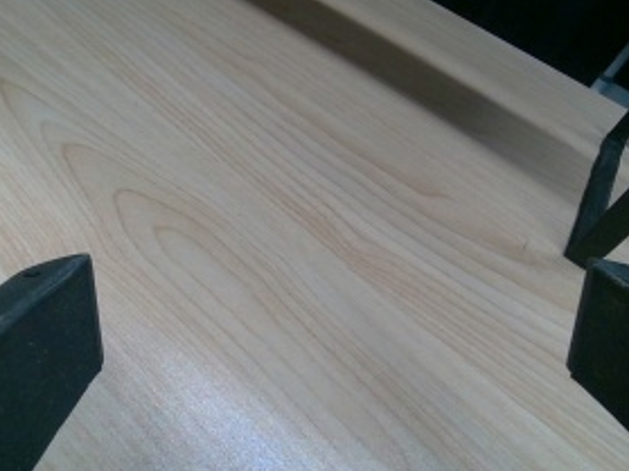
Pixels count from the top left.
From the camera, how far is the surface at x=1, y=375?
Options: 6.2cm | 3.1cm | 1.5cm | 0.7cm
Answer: 6.2cm
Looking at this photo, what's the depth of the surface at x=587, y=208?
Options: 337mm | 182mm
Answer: 337mm
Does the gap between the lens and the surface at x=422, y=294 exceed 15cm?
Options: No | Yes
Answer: Yes
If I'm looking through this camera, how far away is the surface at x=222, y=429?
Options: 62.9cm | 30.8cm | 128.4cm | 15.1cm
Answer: 15.1cm
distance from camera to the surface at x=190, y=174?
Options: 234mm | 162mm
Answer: 234mm
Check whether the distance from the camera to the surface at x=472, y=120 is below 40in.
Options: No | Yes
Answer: Yes
